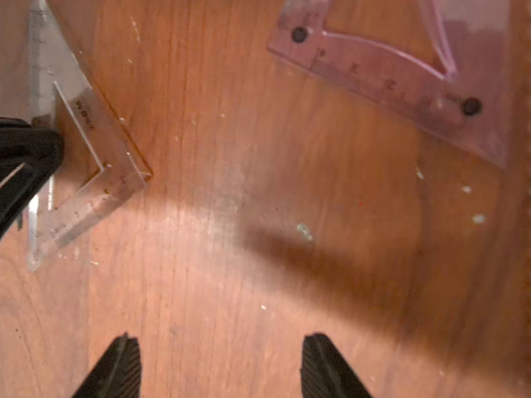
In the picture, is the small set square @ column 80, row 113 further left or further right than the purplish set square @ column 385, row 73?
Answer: left
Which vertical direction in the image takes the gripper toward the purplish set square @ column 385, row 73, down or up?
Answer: up
